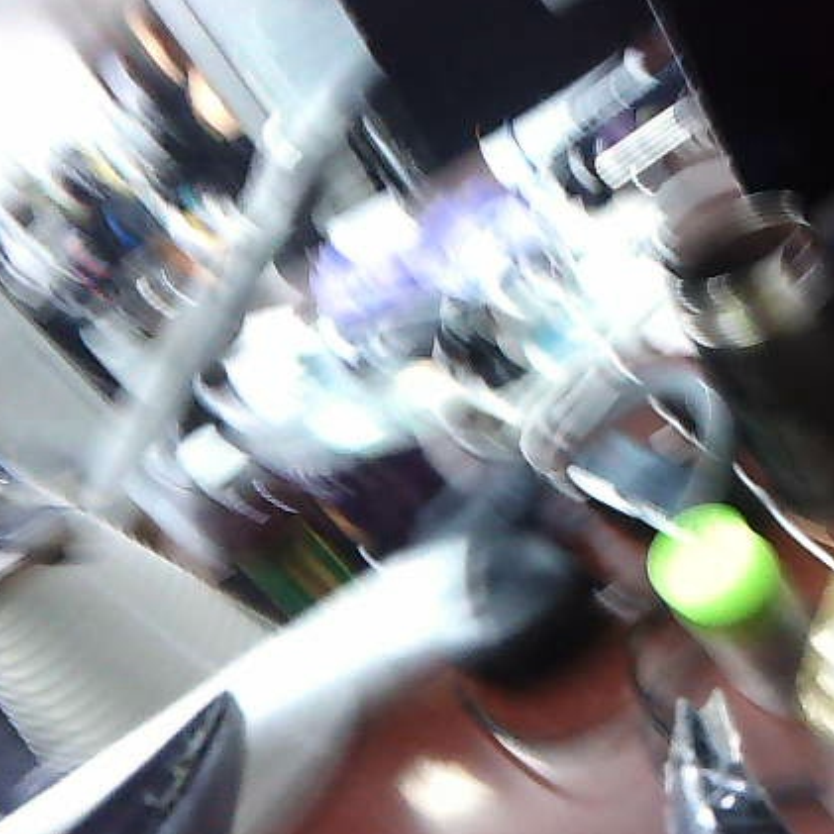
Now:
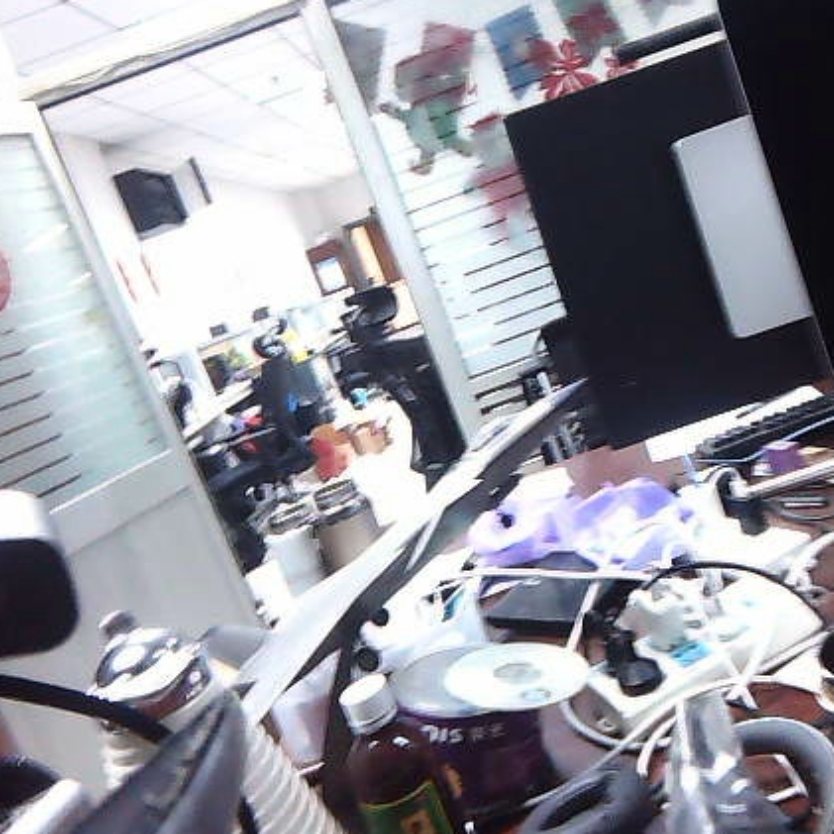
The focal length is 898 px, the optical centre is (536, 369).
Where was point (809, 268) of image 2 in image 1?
out of view
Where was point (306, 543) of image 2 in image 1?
[136, 336]
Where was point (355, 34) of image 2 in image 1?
out of view
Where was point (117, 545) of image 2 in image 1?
out of view
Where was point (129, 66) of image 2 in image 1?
out of view
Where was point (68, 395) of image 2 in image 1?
out of view
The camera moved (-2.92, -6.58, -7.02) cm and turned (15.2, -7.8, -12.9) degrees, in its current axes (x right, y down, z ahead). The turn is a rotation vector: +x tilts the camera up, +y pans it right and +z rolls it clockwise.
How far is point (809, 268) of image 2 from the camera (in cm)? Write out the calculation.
In image 1: out of view, so can't triangulate
Depth ~ 48.7 cm
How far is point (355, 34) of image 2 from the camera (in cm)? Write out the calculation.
In image 1: out of view, so can't triangulate
Depth ~ 291.9 cm
